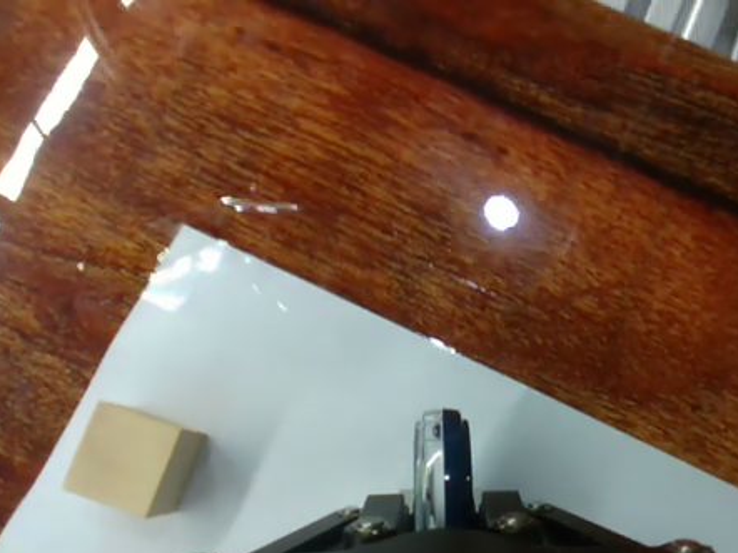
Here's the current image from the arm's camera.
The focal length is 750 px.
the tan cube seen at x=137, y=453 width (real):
3.7 cm
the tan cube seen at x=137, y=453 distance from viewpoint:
24.8 cm
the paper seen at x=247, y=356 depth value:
28.6 cm
